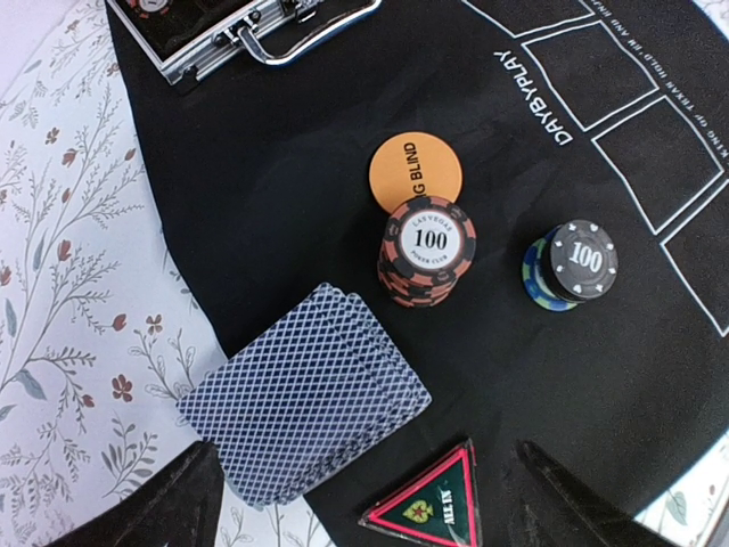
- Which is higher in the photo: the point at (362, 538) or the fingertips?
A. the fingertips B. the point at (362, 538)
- A
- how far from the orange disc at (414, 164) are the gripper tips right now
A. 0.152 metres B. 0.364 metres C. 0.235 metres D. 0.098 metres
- A
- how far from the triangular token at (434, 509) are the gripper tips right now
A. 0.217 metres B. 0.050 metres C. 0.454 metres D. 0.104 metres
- D
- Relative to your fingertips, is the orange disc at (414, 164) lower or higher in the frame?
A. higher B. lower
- A
